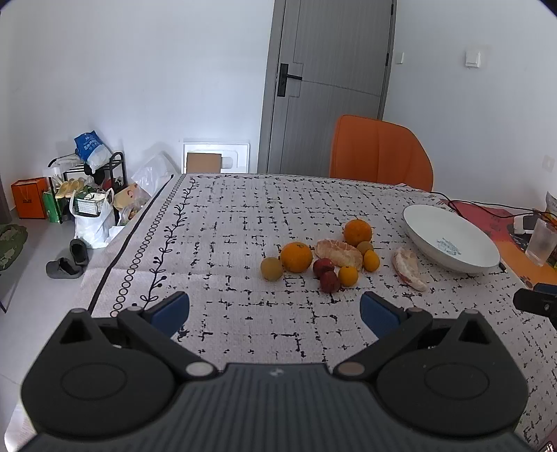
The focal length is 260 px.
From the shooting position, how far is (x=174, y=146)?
1.68m

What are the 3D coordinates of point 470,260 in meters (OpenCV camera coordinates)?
(0.350, 0.050, 0.368)

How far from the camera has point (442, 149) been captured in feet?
3.73

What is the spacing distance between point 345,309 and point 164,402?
25.2 centimetres

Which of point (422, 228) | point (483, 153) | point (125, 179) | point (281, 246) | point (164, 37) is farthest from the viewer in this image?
point (125, 179)

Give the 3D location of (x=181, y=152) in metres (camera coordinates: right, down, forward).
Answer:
(-0.673, -0.571, 1.703)

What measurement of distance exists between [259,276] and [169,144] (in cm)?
168.8

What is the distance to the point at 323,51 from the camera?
1436 millimetres

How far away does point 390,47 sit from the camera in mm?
1414

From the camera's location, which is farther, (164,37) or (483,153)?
(164,37)

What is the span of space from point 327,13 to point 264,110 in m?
0.87

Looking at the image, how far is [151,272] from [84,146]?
1.70 meters

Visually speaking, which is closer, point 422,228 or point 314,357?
point 314,357

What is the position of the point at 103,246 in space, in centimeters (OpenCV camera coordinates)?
(-114.1, 9.5, 143.4)

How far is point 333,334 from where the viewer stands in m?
0.24

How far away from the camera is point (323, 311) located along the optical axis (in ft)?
0.88

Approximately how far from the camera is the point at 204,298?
26.2 cm

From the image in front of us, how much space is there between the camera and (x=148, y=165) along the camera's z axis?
1.52 meters

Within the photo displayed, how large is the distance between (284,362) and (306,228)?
0.763 ft

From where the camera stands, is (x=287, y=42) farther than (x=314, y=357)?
Yes

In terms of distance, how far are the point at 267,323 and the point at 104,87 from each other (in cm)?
199.9

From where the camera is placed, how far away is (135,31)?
1.17 m

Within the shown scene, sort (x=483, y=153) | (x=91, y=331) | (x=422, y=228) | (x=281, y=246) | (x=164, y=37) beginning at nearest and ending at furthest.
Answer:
(x=91, y=331)
(x=281, y=246)
(x=422, y=228)
(x=483, y=153)
(x=164, y=37)
